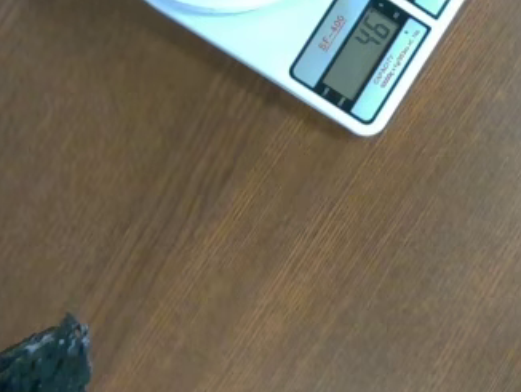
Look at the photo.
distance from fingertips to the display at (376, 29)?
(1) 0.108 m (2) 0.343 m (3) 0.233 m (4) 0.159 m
3

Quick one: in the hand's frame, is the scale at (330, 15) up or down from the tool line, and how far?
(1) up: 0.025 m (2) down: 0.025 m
1

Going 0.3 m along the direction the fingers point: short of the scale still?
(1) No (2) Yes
1

